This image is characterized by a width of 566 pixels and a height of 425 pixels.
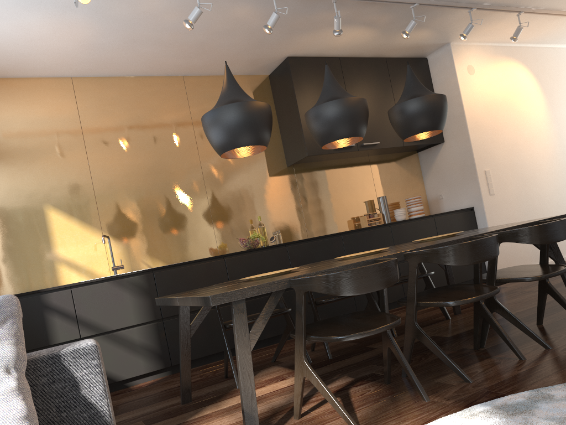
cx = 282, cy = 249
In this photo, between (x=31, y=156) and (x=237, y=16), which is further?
(x=31, y=156)

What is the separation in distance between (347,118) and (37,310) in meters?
2.61

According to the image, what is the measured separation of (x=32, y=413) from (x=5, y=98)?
398 cm

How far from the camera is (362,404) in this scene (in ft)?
7.78

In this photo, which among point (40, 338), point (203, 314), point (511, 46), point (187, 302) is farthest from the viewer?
point (511, 46)

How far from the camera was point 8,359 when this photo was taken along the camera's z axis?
3.97 feet

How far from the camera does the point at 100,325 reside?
3783 mm

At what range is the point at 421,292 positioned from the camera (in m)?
2.83

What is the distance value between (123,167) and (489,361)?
11.8ft

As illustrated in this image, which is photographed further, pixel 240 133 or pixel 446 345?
pixel 446 345

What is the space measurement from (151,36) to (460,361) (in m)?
3.46

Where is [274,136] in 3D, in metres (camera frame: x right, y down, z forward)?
(-0.10, -1.25, 5.44)

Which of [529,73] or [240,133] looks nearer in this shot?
[240,133]

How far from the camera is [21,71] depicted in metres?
4.23

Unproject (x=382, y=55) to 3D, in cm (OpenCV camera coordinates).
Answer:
(113, -221, 558)

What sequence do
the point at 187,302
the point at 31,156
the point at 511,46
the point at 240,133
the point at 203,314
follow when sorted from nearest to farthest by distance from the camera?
the point at 187,302
the point at 240,133
the point at 203,314
the point at 31,156
the point at 511,46

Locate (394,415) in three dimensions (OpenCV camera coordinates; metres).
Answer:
(0.49, 0.73, 2.14)

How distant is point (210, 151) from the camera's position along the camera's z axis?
5.08m

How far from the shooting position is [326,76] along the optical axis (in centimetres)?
313

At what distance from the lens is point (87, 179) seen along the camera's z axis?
14.8 ft

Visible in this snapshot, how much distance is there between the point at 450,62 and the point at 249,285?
4.62 meters

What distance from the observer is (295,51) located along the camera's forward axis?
498 centimetres

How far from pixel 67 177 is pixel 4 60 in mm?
1042
